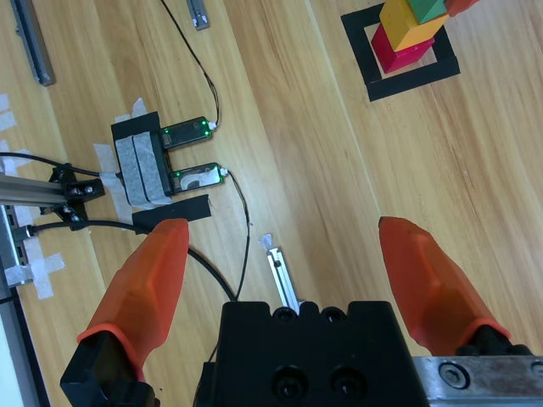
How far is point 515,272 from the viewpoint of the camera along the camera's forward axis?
1.153 ft

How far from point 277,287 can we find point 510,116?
0.313 m

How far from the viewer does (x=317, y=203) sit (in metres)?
0.363

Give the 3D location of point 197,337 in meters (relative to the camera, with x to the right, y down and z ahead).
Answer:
(-0.082, 0.140, 0.366)

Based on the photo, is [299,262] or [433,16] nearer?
[433,16]

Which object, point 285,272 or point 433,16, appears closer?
point 433,16

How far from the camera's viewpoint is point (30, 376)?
1.214 feet

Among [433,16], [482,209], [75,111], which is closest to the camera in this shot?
[433,16]

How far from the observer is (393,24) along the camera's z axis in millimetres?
303

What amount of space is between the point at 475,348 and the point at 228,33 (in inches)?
15.15

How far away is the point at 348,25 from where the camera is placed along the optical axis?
366 millimetres

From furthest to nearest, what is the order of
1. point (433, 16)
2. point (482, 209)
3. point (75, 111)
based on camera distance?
point (75, 111) → point (482, 209) → point (433, 16)

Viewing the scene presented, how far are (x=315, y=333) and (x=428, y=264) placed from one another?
0.172 ft

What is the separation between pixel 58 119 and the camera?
0.379m

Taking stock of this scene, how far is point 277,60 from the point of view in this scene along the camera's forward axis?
0.369m

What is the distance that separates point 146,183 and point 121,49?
16.2cm

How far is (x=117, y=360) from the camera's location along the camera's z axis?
8.3cm

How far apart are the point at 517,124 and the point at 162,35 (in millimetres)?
404

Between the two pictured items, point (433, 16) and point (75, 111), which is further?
point (75, 111)

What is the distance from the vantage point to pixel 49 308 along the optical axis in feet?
1.228

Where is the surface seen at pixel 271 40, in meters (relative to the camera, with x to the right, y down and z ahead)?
(0.001, -0.191, 0.370)

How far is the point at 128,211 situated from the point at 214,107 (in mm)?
151

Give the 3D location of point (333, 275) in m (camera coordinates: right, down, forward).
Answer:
(0.068, 0.070, 0.361)
